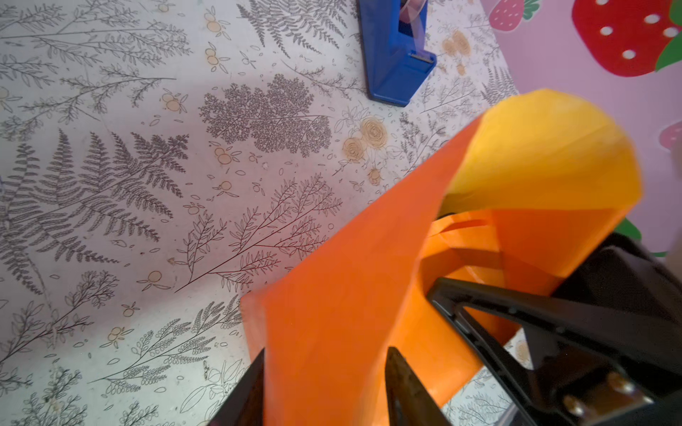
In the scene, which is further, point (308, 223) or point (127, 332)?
point (308, 223)

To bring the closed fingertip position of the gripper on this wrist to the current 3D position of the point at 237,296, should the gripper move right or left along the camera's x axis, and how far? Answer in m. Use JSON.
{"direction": "left", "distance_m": 0.080}

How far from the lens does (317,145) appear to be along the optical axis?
0.871 ft

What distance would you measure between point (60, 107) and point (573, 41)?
726 millimetres

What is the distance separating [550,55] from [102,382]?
0.767 meters

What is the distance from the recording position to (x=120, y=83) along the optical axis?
0.201m

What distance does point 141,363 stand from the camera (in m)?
0.175

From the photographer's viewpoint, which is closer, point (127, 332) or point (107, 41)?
point (127, 332)

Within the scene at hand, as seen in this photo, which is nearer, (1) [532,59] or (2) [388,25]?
(2) [388,25]

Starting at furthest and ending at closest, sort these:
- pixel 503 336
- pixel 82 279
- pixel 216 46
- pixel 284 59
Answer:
pixel 284 59 > pixel 216 46 > pixel 82 279 > pixel 503 336

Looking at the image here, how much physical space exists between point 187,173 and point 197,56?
11.3cm

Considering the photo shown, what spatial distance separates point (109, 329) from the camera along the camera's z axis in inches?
6.73

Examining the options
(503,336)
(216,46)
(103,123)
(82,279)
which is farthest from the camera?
(216,46)

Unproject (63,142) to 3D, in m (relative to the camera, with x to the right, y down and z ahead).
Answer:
(-0.201, -0.058, 0.180)

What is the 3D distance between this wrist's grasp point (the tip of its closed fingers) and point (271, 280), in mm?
138

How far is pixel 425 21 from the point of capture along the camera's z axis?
286 millimetres

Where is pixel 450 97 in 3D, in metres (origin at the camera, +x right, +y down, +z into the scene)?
(0.191, -0.187, 0.379)

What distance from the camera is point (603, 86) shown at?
0.419 meters

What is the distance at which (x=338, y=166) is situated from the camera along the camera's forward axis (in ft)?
0.892

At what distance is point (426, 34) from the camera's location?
384mm

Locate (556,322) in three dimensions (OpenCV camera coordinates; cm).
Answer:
(8.7, 3.6, 9.2)

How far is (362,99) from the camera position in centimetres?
30.4

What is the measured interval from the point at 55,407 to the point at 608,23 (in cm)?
79.9

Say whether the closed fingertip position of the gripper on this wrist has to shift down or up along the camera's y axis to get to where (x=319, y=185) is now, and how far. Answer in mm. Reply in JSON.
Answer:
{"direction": "up", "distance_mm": 89}

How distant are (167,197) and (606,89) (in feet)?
2.247

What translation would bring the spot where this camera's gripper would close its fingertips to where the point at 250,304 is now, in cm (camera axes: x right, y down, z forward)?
(-6.7, 1.2, 10.7)

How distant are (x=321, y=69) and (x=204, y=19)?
0.126m
